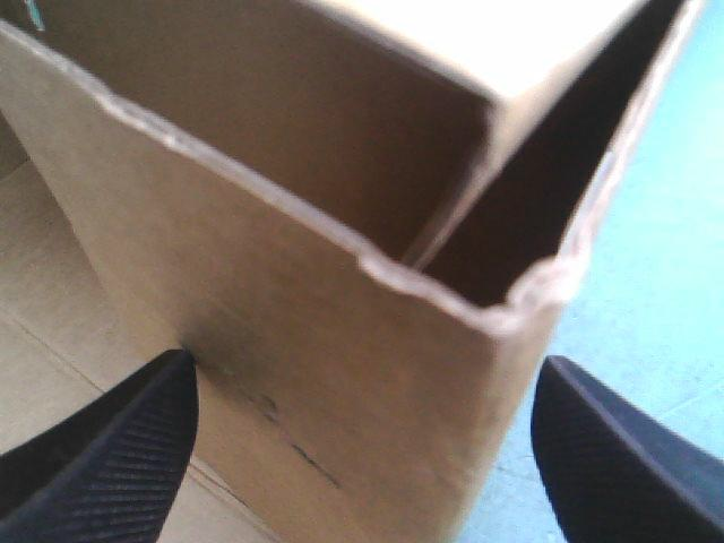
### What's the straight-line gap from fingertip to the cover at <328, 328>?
~4.9 cm

